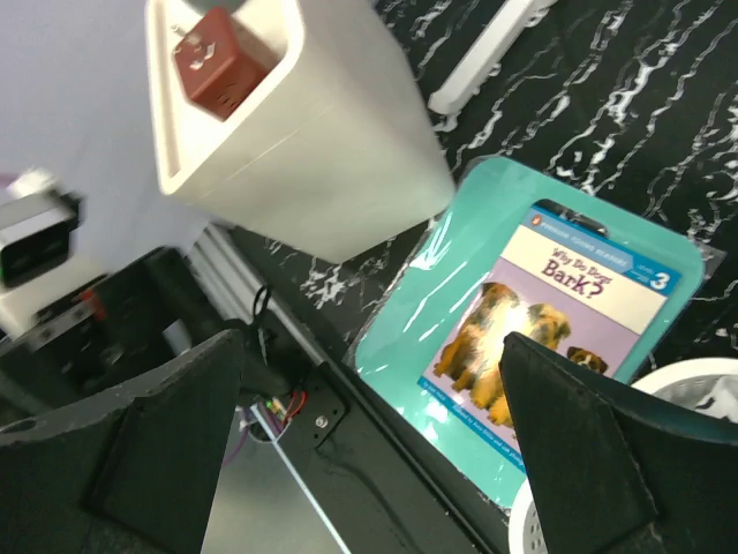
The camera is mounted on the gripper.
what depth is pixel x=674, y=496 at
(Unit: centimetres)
6.3 cm
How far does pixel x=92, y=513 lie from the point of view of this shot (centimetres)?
7.1 cm
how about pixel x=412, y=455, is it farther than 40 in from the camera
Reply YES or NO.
NO
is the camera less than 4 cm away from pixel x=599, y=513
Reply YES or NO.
NO
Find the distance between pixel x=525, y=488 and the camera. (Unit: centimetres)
34.7 cm
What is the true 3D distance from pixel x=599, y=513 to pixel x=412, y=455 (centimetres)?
43.4 cm
